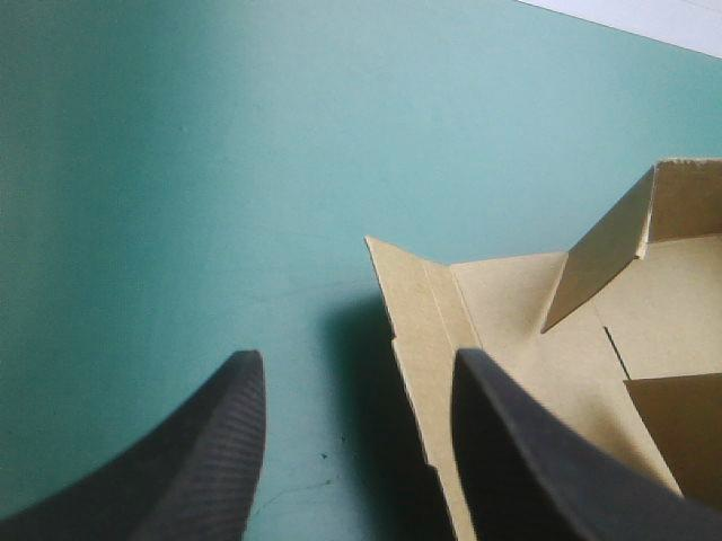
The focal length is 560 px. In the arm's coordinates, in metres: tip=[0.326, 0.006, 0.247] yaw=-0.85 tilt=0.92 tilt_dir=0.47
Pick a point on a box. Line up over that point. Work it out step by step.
Box: pixel (605, 327)
Where the gripper would land: (248, 488)
Offset right in the image ≈ 0.223 m
Offset up in the image ≈ 0.097 m
Image right, in the arm's axes = (cos(yaw), sin(yaw)) = (cos(-0.85), sin(-0.85)) = (0.660, -0.751)
Image up, in the arm's axes = (-sin(yaw), cos(yaw)) = (0.751, 0.660)
Move = offset right · image right + offset up · image up = 0.223 · (0.660, -0.751) + 0.097 · (0.751, 0.660) = (0.220, -0.103) m
Target = tip + move = (0.326, 0.006) + (0.220, -0.103) = (0.546, -0.097) m
Distance to move = √(0.220² + (-0.103)²) = 0.243 m
Lined up before the move (within 0.02 m)? 0.243 ≥ 0.02, so no
